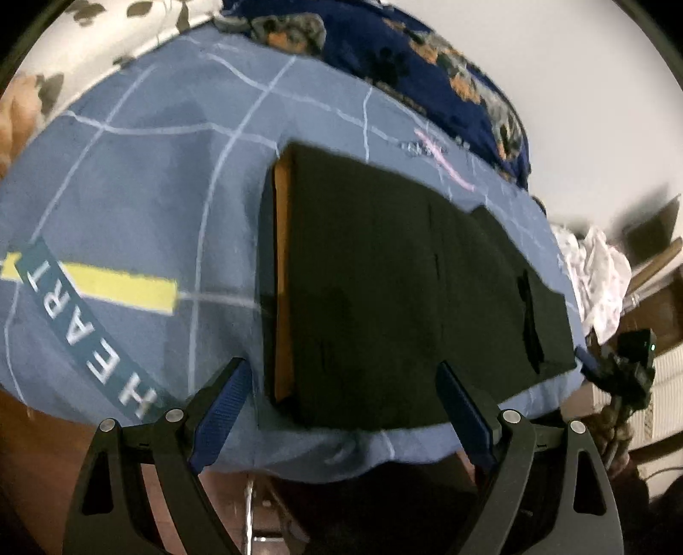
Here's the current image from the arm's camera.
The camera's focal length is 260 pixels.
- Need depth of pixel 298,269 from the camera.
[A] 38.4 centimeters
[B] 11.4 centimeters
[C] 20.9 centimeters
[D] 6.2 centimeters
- B
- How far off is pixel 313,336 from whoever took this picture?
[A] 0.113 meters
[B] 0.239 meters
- A
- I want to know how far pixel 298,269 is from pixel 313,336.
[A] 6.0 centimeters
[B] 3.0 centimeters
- B
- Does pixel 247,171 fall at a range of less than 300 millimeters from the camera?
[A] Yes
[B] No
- A
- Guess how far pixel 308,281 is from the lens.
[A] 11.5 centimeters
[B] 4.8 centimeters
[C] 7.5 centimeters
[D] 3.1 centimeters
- A
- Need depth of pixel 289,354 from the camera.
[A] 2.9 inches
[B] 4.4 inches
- B
